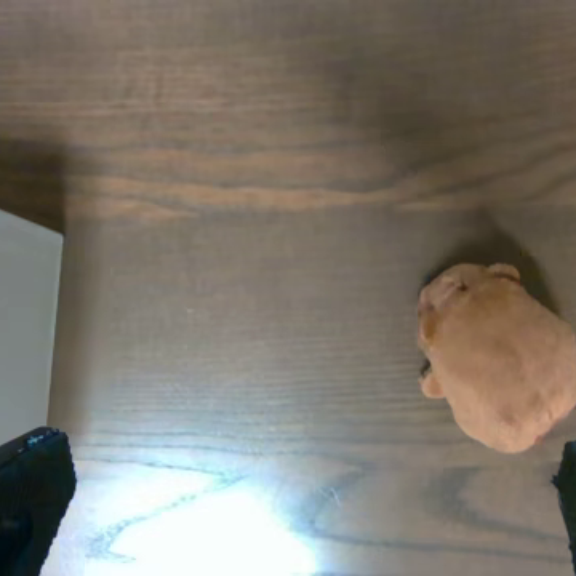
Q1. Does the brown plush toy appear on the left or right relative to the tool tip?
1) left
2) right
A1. 2

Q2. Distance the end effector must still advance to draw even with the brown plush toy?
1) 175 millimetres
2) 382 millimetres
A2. 1

